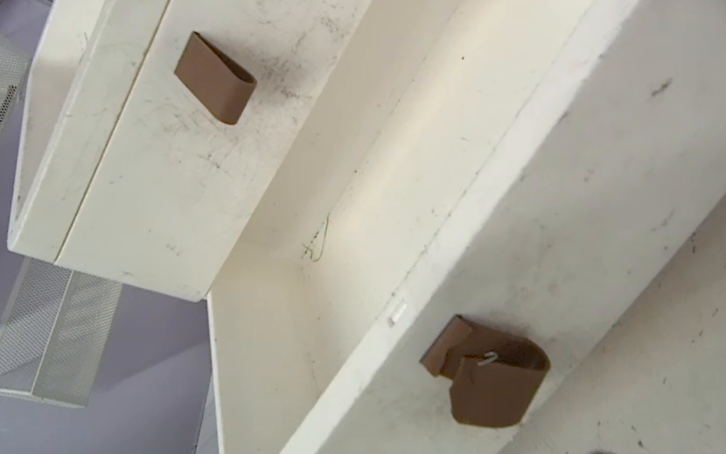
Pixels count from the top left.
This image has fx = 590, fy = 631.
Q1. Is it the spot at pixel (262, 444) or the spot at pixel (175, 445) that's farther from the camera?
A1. Measured from the camera, the farther of the spot at pixel (262, 444) and the spot at pixel (175, 445) is the spot at pixel (175, 445).

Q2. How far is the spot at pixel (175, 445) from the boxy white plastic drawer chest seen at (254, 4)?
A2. The spot at pixel (175, 445) and the boxy white plastic drawer chest seen at (254, 4) sit about 65.3 centimetres from each other.

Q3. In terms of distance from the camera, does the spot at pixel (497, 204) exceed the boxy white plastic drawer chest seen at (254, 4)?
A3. No

